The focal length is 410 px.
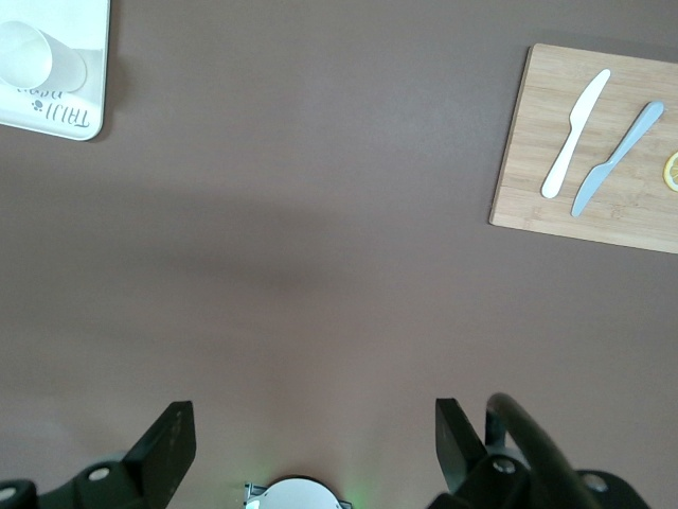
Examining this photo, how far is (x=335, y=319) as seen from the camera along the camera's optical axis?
63.1 centimetres

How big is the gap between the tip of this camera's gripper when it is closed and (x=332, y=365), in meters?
0.50

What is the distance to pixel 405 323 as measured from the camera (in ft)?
2.06

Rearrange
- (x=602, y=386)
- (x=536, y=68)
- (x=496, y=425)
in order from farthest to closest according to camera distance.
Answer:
(x=602, y=386) → (x=536, y=68) → (x=496, y=425)

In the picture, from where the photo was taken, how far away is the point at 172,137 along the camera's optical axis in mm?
576

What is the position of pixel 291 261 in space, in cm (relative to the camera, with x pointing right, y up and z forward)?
(-7.4, -0.8, 61.2)

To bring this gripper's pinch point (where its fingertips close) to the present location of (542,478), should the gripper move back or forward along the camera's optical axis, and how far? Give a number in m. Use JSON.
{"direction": "back", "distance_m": 0.073}

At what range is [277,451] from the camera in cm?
68.9

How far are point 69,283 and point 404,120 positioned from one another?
56.3 centimetres

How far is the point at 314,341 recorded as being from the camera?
2.101ft

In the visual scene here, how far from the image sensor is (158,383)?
0.67 m

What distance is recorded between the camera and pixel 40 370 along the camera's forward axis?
66.9 cm

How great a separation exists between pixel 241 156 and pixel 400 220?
0.804 feet

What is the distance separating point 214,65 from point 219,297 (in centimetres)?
33.1

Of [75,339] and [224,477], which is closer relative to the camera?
[75,339]

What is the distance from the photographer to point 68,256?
0.62m

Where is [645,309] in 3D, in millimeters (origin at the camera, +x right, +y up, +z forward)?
(457, -79, 609)

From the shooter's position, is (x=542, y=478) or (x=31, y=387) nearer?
(x=542, y=478)

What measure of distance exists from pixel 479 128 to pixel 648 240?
0.946 ft

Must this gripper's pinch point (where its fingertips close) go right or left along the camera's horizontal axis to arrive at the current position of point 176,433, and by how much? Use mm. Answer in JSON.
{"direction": "left", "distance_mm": 43}

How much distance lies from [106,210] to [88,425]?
14.80 inches

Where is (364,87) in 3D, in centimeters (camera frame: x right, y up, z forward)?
(3.2, 22.8, 55.4)

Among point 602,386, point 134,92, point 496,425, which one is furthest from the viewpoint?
point 602,386

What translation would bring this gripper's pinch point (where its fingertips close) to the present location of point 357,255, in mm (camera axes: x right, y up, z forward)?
(35, 61, 443)

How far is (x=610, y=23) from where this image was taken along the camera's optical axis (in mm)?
524

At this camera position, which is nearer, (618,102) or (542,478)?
(542,478)

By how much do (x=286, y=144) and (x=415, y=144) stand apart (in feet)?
0.59
